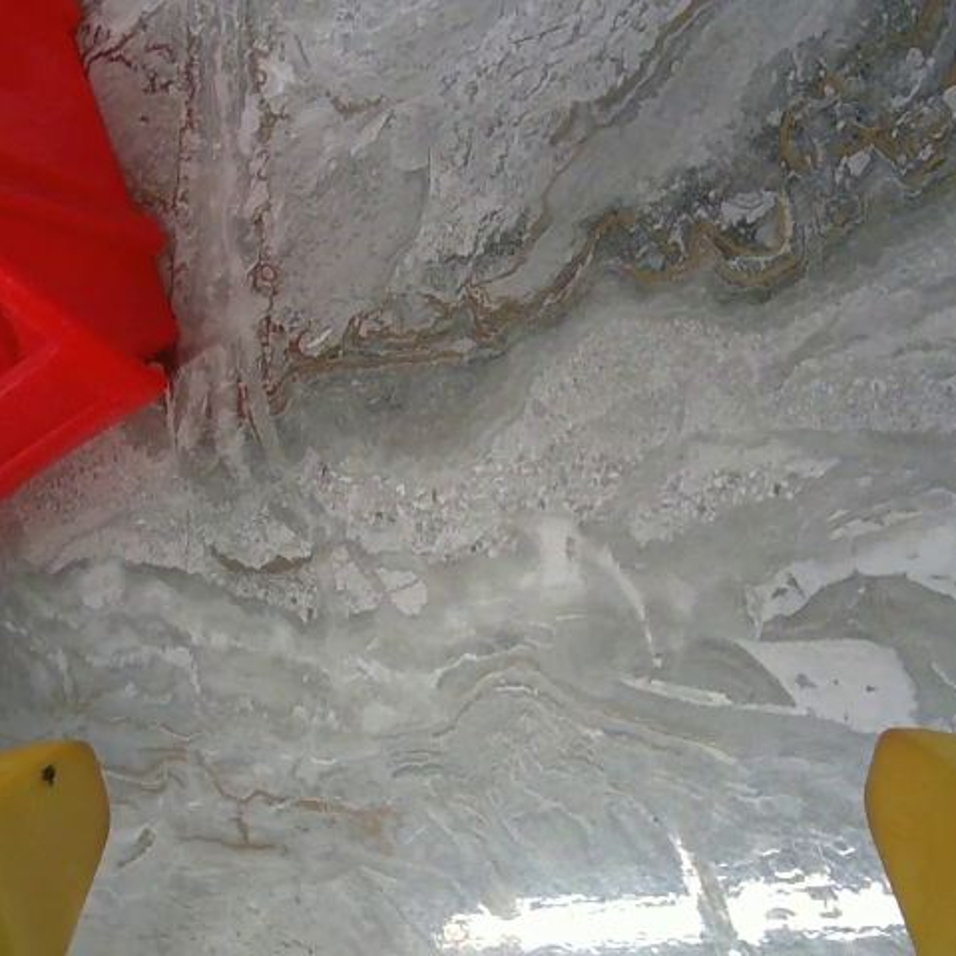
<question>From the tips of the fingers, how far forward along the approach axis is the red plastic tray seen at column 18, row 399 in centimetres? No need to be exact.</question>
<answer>14 cm</answer>
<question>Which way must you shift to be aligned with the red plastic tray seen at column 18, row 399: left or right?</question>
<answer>left</answer>
